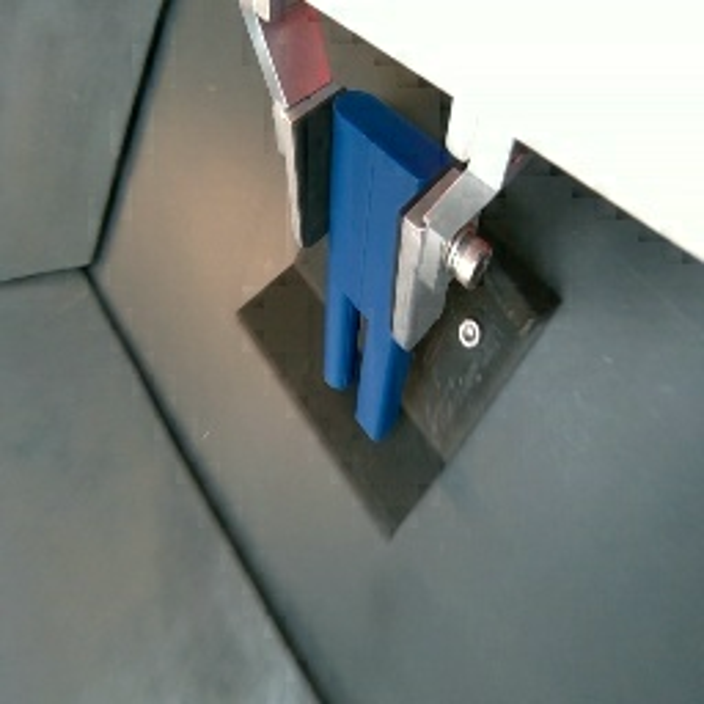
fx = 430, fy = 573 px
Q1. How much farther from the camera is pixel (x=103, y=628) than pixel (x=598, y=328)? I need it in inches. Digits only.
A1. 3.9

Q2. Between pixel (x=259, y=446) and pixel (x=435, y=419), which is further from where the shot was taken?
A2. pixel (x=259, y=446)

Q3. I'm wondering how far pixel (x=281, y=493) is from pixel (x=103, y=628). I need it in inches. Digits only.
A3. 5.3

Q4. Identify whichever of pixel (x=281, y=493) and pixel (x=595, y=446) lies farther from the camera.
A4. pixel (x=281, y=493)

